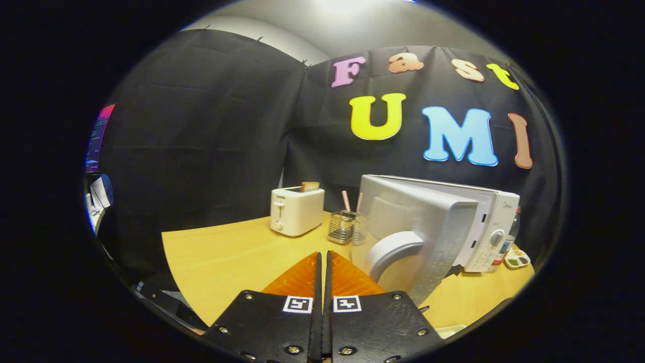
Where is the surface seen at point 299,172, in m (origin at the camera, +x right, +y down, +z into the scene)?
(-0.175, -0.111, 1.021)

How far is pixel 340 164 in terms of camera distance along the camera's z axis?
86.5cm

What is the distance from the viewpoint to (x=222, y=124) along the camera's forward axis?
71.0cm

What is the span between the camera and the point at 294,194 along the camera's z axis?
509 millimetres

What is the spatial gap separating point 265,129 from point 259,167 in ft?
0.909

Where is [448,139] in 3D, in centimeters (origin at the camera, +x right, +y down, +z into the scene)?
(51.2, -23.7, 53.3)

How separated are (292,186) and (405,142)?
0.745m

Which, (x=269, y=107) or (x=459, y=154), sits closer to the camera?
(x=459, y=154)

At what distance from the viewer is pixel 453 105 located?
49.0cm

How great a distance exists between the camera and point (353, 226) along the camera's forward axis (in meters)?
0.520

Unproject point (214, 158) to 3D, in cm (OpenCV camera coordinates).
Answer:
(-60.3, -18.1, 72.0)

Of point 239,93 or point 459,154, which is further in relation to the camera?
point 239,93

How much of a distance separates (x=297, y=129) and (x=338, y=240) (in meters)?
0.851

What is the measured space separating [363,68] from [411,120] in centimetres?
56.9

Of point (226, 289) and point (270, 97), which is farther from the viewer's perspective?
point (270, 97)

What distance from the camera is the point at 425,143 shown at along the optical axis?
0.607m

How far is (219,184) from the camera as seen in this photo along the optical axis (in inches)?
30.16

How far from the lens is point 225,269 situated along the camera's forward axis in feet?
0.887

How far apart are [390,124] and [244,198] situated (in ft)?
3.029

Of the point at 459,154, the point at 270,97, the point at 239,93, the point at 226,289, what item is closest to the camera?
the point at 226,289

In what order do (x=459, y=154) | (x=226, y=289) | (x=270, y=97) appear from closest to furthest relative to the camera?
(x=226, y=289) → (x=459, y=154) → (x=270, y=97)

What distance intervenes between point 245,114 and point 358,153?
2.323 feet

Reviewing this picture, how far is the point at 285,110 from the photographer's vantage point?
1001 millimetres
